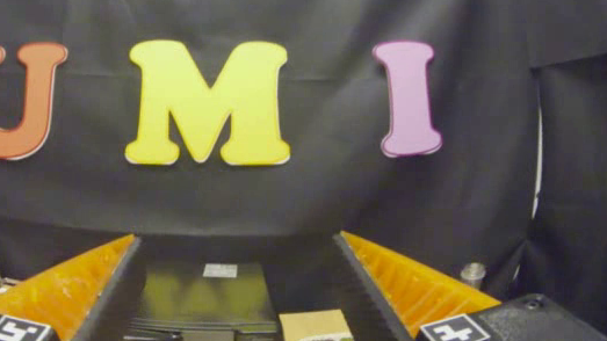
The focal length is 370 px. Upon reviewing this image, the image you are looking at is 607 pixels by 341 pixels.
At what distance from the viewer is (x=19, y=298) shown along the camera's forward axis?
0.270ft

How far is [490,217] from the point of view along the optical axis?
898mm

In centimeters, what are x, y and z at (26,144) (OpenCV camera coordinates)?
(-60.1, -3.4, 65.7)

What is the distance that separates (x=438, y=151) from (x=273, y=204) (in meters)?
0.409

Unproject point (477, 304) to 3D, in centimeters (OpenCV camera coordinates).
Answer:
(5.4, 4.9, 9.7)

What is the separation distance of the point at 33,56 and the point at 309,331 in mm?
895

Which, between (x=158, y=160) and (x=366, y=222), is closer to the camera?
(x=158, y=160)

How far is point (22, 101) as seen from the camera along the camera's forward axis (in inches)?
25.37

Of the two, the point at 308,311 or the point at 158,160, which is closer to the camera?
the point at 158,160

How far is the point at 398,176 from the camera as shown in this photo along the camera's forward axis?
0.840 metres

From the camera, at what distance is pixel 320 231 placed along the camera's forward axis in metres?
0.814

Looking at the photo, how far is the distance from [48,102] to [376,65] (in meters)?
0.749

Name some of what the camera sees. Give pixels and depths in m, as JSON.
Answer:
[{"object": "black cloth wall", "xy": [208, 7], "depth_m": 0.733}, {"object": "toaster oven", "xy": [196, 332], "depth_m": 0.373}]

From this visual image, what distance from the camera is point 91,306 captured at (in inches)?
3.62

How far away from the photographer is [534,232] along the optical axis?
2.958 ft

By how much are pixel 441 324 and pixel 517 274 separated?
1.113m

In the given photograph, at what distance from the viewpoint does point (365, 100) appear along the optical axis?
809 millimetres

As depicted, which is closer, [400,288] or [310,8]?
[400,288]
